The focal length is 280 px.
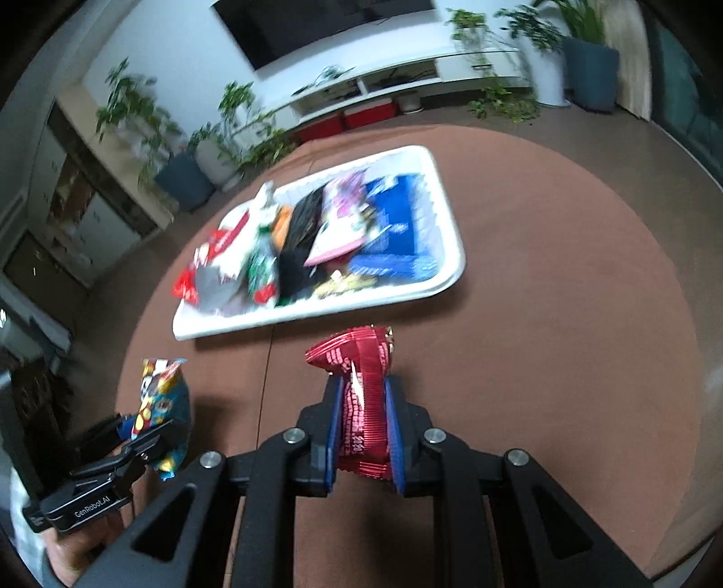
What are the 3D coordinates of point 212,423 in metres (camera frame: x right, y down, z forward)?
(-0.133, 0.098, 0.207)

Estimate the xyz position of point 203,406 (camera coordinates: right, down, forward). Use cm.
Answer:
(-14.9, 8.8, 22.0)

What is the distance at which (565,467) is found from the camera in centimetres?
10.3

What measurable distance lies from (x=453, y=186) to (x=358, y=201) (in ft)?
0.34

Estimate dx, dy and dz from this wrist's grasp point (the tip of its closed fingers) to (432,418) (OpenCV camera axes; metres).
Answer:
(0.040, 0.025, 0.021)

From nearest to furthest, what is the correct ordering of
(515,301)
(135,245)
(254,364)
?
1. (515,301)
2. (254,364)
3. (135,245)

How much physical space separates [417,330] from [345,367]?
0.08m

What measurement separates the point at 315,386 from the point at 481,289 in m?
0.13

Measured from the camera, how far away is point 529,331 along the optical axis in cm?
15.1

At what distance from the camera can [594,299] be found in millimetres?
139

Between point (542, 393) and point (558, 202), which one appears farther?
point (558, 202)

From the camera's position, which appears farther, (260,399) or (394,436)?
(260,399)

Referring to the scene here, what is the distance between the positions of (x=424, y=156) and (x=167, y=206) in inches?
113.67

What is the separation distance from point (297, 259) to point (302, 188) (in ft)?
0.42

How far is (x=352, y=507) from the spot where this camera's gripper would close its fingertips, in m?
0.08

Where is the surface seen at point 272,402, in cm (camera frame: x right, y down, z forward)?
(-6.8, 6.8, 19.6)

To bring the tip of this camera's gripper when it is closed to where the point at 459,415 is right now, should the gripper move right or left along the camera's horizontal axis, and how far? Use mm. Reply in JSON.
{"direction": "right", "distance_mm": 55}

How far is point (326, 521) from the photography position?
0.14m

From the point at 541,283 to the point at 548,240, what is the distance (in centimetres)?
4.4

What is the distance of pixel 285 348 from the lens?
21.6 centimetres

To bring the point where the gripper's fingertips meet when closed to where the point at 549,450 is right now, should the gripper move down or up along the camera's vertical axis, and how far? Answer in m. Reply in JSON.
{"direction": "down", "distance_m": 0.039}

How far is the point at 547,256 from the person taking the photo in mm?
169

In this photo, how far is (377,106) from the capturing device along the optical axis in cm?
144.3

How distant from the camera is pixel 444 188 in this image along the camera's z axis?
24.6cm

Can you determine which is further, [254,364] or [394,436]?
[254,364]

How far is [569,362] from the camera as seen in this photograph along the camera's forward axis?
13.1 cm

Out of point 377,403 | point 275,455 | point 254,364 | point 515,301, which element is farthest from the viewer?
point 254,364
